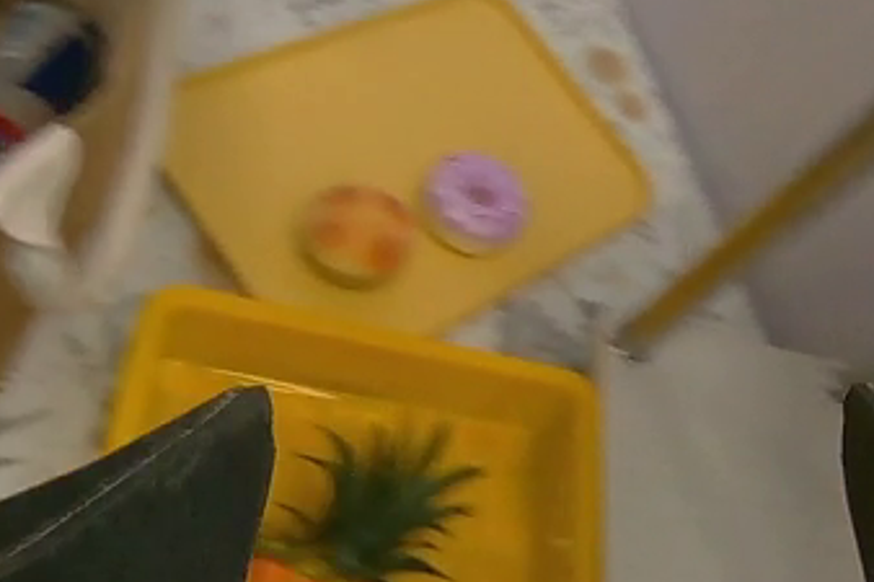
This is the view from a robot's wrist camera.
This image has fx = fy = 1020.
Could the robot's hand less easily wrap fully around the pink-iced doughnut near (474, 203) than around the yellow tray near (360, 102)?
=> no
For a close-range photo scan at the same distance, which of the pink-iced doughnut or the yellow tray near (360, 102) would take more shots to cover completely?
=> the yellow tray
